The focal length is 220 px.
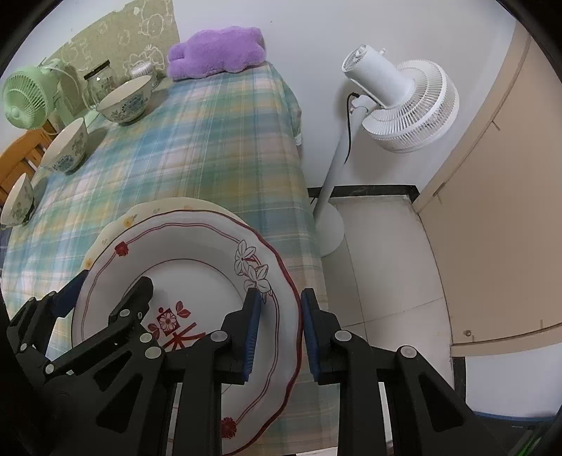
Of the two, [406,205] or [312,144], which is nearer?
[312,144]

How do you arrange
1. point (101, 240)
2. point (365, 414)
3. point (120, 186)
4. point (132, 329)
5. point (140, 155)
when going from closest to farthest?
1. point (365, 414)
2. point (132, 329)
3. point (101, 240)
4. point (120, 186)
5. point (140, 155)

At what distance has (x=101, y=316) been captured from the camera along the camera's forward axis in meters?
0.12

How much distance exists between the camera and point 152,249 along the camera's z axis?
141 mm

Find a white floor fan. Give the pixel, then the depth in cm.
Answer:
[397, 102], 35.9 cm

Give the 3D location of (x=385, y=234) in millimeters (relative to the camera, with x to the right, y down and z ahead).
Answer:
(533, -28, 1008)

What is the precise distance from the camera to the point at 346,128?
50.0 cm

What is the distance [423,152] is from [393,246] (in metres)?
0.49

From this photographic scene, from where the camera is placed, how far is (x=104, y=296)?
0.411 feet

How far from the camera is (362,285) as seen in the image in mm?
909

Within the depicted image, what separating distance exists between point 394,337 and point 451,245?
51.8 centimetres

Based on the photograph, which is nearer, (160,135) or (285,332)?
(285,332)

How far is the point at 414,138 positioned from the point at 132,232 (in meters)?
0.49

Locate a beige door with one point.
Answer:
(499, 210)

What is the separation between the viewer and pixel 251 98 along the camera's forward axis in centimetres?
30.9

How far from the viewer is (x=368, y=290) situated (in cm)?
89.9

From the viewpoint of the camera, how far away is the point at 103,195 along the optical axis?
0.751ft

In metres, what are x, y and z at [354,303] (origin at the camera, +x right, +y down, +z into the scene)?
(0.324, 0.276, 0.879)

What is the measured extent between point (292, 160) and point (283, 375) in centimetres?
22.4
